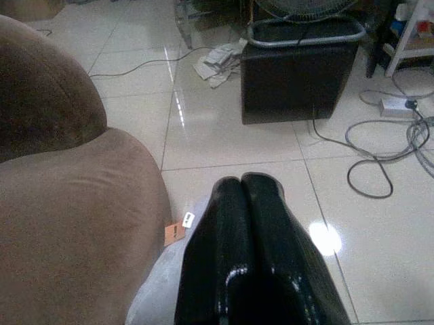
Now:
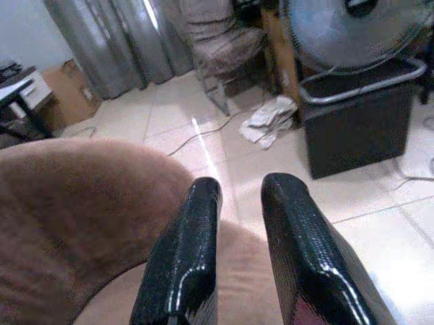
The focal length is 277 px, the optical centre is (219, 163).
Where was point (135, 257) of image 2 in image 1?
[22, 142]
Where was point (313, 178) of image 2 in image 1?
[243, 123]
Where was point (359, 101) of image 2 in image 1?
[295, 53]
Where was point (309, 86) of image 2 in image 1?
[260, 28]
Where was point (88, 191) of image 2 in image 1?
out of view
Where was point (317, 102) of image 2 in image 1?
[258, 44]
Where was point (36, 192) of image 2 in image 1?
out of view
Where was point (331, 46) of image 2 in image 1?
out of view
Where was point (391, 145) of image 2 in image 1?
[320, 106]
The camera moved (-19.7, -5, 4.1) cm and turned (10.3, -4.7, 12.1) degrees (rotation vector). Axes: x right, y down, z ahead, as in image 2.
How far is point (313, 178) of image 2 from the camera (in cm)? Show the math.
Match in image 1: (243, 123)
Lens distortion: small
With the camera's turn undone = (243, 123) rotated by (-10.3, 4.7, -12.1) degrees = (262, 166)
Parallax in x = 262 − 313 = -51 px
Pixels from centre = 262 − 219 = 43 px
Depth = (focal length × move right − pixels from centre × move ahead) ÷ parallax = (277 × (-19.7) − 43 × 4.1) ÷ (-51) = (-5456.9 − 176.3) ÷ (-51) = -5633.2 ÷ (-51) = 110.5 cm
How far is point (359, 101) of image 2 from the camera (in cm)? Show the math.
Match in image 1: (295, 53)
Lens distortion: small
With the camera's turn undone = (295, 53) rotated by (-10.3, 4.7, -12.1) degrees = (296, 90)
Parallax in x = 296 − 359 = -63 px
Pixels from centre = 296 − 219 = 77 px
Depth = (focal length × move right − pixels from centre × move ahead) ÷ parallax = (277 × (-19.7) − 77 × 4.1) ÷ (-63) = (-5456.9 − 315.7) ÷ (-63) = -5772.6 ÷ (-63) = 91.6 cm
